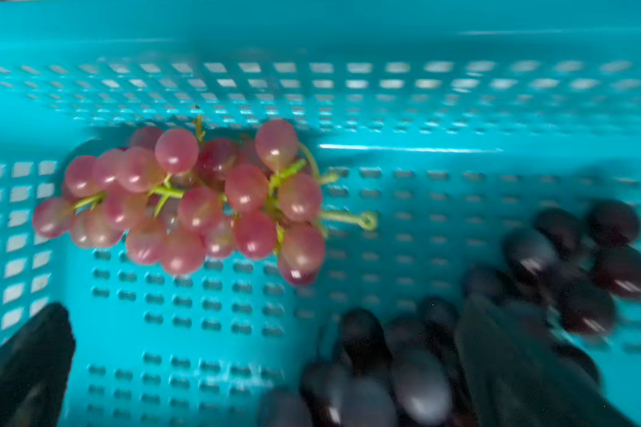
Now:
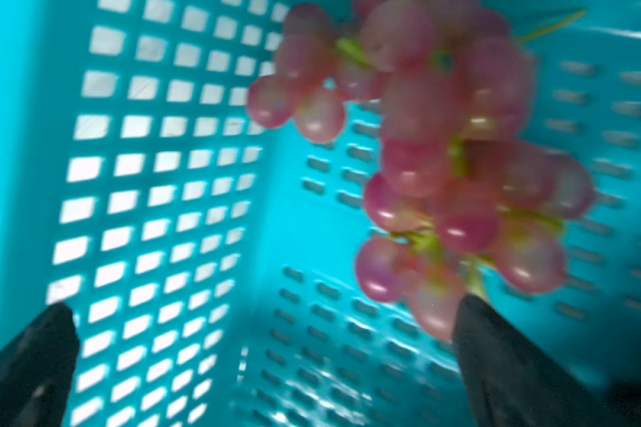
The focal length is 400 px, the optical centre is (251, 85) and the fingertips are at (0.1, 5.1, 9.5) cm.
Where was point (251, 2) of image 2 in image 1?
[14, 170]
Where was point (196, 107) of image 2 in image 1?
out of view
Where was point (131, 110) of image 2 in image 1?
out of view
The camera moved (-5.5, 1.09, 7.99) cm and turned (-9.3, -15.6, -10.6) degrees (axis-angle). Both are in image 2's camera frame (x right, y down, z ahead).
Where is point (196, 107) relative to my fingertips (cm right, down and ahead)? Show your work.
Match in image 1: out of view, so can't triangulate
Depth ~ 13.2 cm
Right of the camera = (x - centre x) * depth / focal length = (196 - 251) * 13.2 / 400 = -1.8 cm
Down from the camera = (y - centre y) * depth / focal length = (107 - 85) * 13.2 / 400 = 0.7 cm
Offset = (right, down, depth) - fingertips = (-1.8, 0.7, 13.2) - (0.1, 5.1, 9.5) = (-1.9, -4.4, 3.7) cm
Between the fingers? no
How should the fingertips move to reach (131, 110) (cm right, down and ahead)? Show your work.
Match in image 1: out of view, so can't triangulate
Depth ~ 11.1 cm
Right of the camera = (x - centre x) * depth / focal length = (131 - 251) * 11.1 / 400 = -3.3 cm
Down from the camera = (y - centre y) * depth / focal length = (110 - 85) * 11.1 / 400 = 0.7 cm
Offset = (right, down, depth) - fingertips = (-3.3, 0.7, 11.1) - (0.1, 5.1, 9.5) = (-3.4, -4.4, 1.6) cm
Between the fingers? no
